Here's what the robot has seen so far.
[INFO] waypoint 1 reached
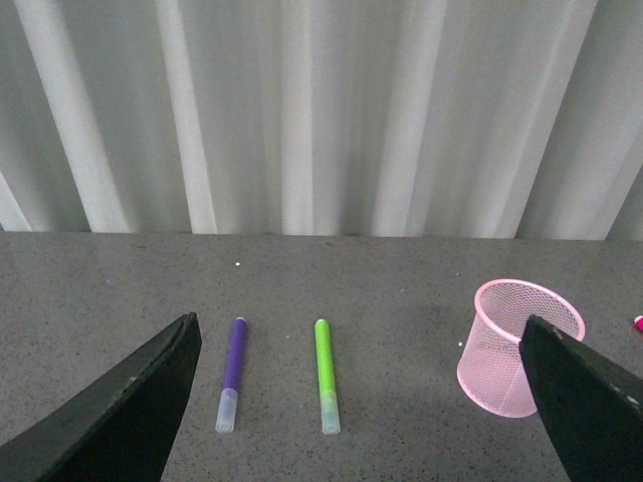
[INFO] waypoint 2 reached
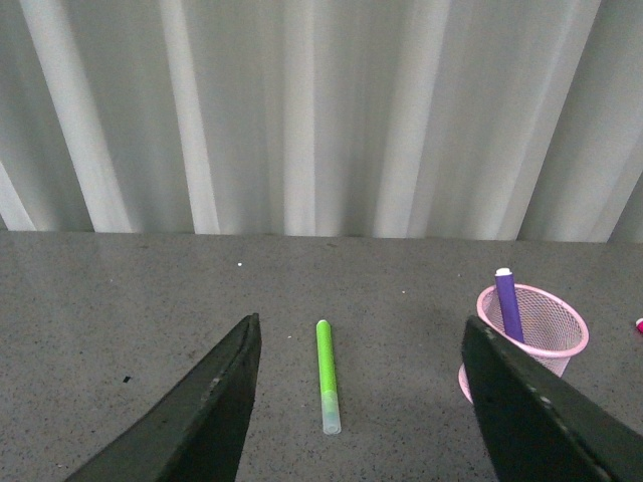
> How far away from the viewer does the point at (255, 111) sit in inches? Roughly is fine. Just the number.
23
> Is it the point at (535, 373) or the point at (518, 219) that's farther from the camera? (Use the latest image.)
point at (518, 219)
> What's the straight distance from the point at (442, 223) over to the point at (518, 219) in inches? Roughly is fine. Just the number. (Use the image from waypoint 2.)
5
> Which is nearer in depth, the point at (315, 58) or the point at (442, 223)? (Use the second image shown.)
point at (315, 58)
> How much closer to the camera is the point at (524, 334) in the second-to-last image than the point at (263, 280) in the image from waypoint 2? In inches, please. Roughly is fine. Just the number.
17
